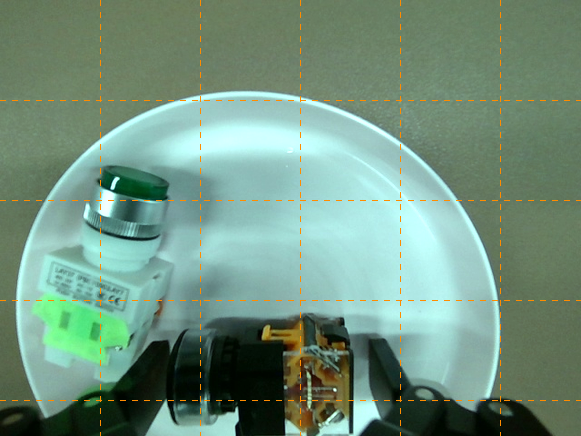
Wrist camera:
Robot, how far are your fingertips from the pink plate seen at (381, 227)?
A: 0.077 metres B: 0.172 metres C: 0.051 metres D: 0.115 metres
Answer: A: 0.077 metres
